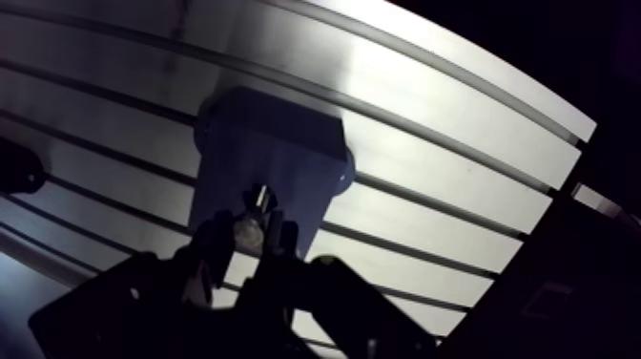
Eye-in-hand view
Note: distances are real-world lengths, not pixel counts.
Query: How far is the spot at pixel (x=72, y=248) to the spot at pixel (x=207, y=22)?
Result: 0.273 m.
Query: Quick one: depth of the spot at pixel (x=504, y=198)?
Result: 0.276 m.
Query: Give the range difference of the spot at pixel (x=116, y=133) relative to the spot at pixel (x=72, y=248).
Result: -0.063 m.
